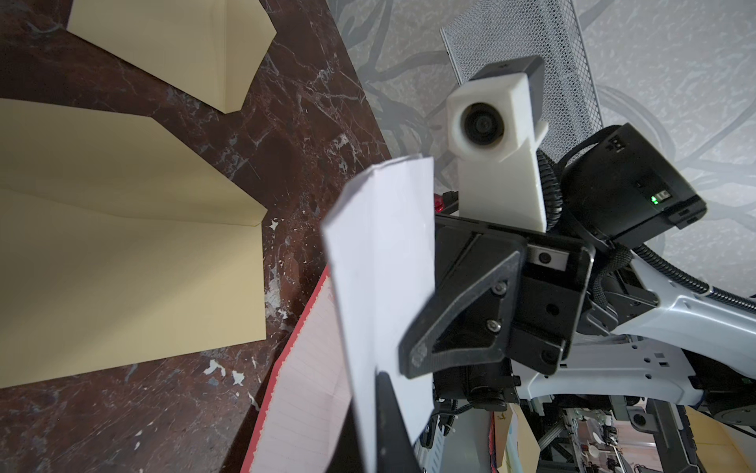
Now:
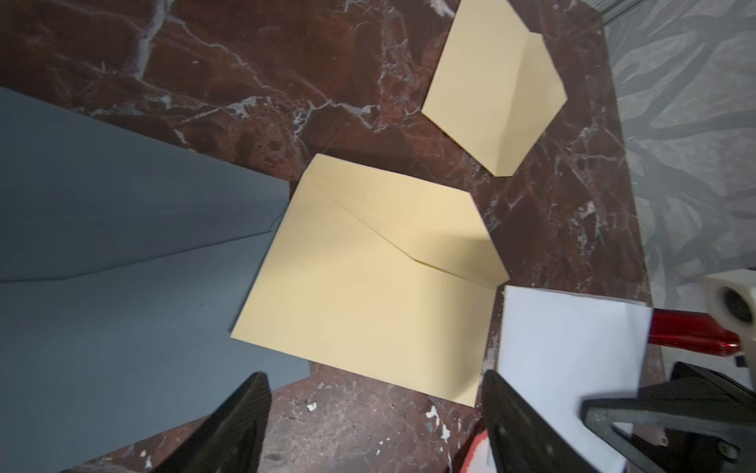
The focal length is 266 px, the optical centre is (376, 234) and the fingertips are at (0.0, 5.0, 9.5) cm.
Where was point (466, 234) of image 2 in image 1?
[179, 172]
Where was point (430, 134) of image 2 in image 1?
[98, 62]
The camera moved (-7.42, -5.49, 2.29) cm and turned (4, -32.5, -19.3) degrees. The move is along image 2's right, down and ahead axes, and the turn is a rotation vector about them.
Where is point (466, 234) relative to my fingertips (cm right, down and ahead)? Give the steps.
Match in image 1: (179, 172)
Lens distortion: small
Without the rotation = (179, 172) rotated by (-4, 32.5, 19.3) degrees = (378, 174)
Parallax in x = 378 - 466 = -88 px
Pixels from centre = 378 - 376 = 2 px
Depth = (focal length · move right - pixels from centre · move ahead) / parallax = (266 · (-7.42) - 2 · 2.29) / (-88) = (-1973.72 - 4.58) / (-88) = -1978.3 / (-88) = 22.5 cm
Right of the camera = (x - centre x) · depth / focal length = (466 - 376) · 22.5 / 266 = 7.6 cm
Down from the camera = (y - centre y) · depth / focal length = (234 - 234) · 22.5 / 266 = 0.0 cm
Offset = (right, down, depth) - fingertips = (7.6, 0.0, 22.5) - (0.0, 5.0, 9.5) = (7.6, -5.0, 13.0) cm
Would closing now pinch that exact spot? no
